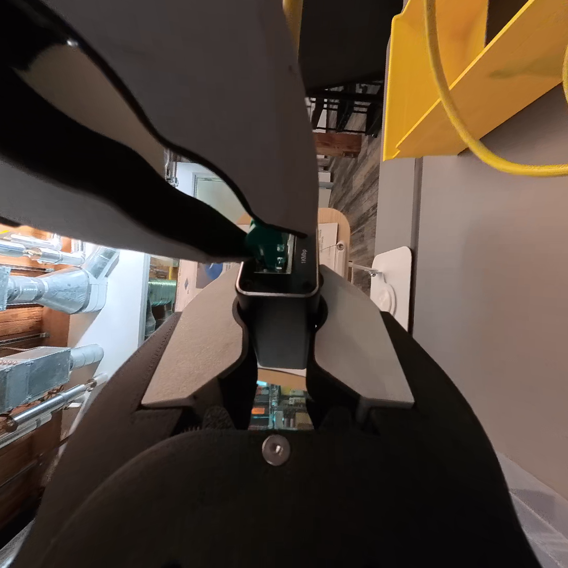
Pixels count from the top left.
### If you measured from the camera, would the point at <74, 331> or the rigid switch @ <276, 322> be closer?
That would be the rigid switch @ <276, 322>.

